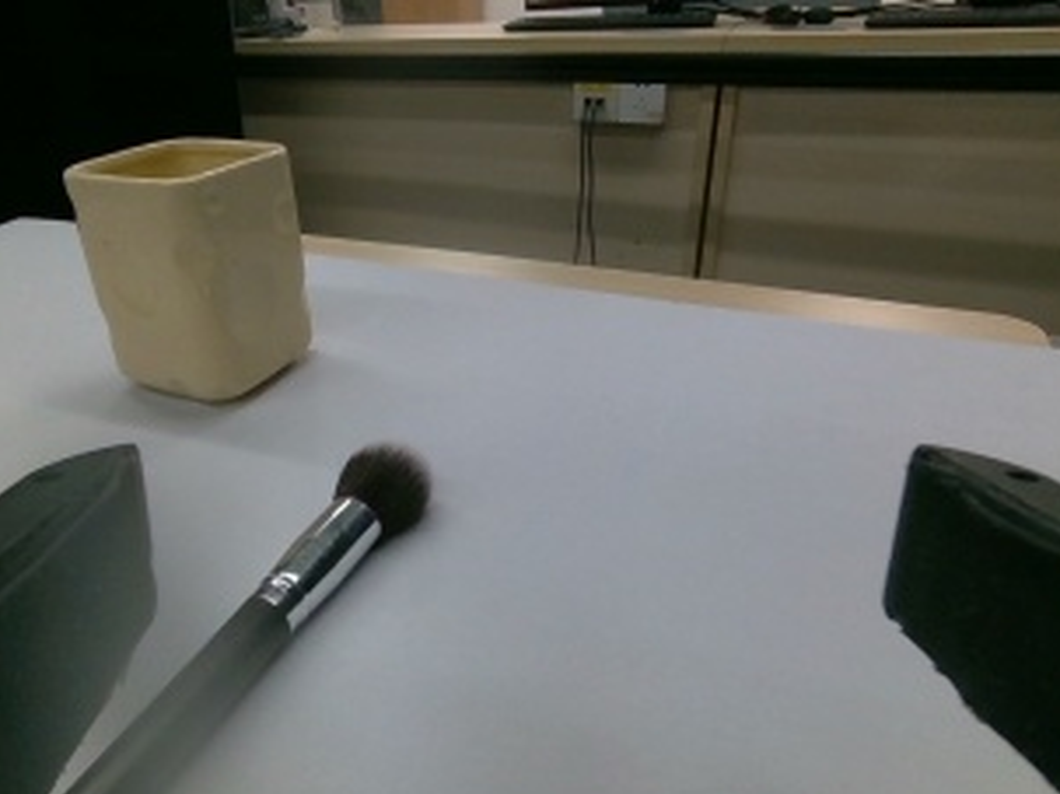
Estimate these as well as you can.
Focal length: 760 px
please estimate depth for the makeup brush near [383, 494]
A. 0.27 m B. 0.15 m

A

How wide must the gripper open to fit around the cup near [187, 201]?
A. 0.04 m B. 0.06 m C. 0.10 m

C

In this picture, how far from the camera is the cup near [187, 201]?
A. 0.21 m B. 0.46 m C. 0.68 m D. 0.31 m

D

